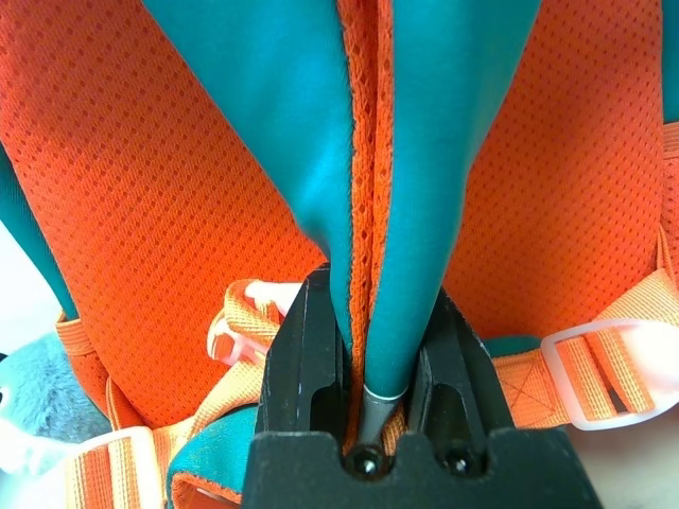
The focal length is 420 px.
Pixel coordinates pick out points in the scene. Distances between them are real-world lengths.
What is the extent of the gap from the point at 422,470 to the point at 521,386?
95 mm

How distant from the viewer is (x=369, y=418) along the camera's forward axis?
8.8 cm

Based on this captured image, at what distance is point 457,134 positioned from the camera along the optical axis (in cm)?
6.6

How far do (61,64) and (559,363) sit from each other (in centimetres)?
17.0

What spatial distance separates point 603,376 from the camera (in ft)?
0.43

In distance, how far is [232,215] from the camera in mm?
125

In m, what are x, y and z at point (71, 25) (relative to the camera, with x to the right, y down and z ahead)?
(-0.064, -0.057, 0.101)

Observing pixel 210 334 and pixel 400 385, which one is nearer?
pixel 400 385

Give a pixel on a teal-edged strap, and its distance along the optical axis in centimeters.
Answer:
[419,158], 6.7 centimeters

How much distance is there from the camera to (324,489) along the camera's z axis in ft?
0.19

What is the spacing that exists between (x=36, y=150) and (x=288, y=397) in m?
0.10

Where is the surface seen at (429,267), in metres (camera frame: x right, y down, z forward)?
(0.017, 0.002, 0.075)

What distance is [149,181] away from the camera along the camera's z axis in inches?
4.66

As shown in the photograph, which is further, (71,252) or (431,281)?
(71,252)

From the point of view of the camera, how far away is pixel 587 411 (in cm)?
13.0

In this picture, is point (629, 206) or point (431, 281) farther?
point (629, 206)

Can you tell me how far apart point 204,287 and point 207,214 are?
2.4 cm

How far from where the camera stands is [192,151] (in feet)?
0.38
